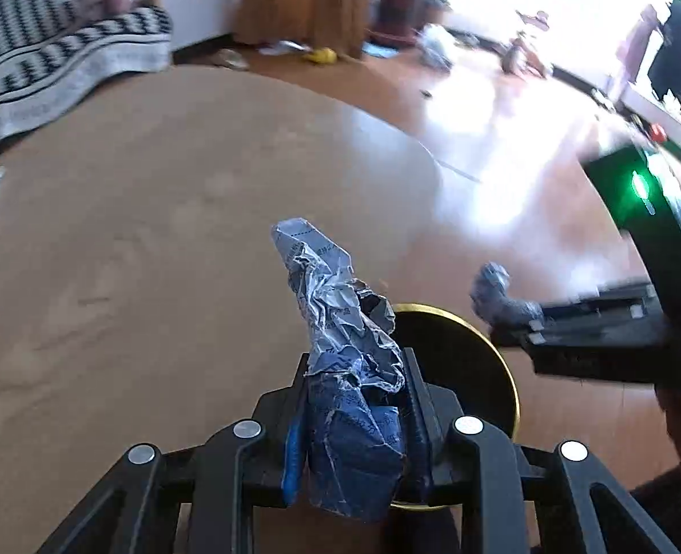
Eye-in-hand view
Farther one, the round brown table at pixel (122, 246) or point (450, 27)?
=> point (450, 27)
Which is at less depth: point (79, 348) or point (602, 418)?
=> point (79, 348)
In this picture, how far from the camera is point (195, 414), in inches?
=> 6.3
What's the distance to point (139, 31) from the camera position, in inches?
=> 29.2
